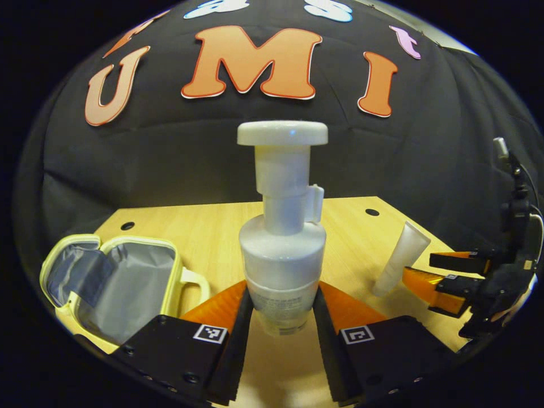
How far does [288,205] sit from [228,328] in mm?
79

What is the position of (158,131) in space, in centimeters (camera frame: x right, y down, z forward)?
(-34.6, -24.9, 42.8)

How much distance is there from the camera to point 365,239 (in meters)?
0.451

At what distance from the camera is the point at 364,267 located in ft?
1.154

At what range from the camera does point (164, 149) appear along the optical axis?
0.471 metres

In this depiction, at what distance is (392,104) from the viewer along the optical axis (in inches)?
18.80

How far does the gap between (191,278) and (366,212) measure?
1.979ft

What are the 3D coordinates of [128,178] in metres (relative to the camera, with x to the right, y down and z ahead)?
(-0.510, -0.106, 0.490)

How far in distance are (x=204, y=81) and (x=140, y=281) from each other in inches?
23.07

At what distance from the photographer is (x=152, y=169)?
1.637ft

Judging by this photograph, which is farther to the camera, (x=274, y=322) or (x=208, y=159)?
(x=208, y=159)

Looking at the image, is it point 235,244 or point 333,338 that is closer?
point 333,338

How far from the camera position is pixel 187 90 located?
1.234 feet

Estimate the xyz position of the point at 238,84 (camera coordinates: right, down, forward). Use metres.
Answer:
(-0.101, -0.380, 0.398)

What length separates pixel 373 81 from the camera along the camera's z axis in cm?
42.1

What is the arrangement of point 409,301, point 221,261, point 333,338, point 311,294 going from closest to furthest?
point 333,338 < point 311,294 < point 409,301 < point 221,261

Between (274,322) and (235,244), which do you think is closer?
(274,322)

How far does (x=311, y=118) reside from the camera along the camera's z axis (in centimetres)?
49.6

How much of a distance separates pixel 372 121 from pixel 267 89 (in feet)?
1.288

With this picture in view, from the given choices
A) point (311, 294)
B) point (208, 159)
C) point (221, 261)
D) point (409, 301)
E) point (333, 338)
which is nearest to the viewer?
point (333, 338)

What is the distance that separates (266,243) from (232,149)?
0.505 m

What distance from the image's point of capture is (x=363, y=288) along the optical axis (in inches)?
11.54

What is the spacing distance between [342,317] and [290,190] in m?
0.087
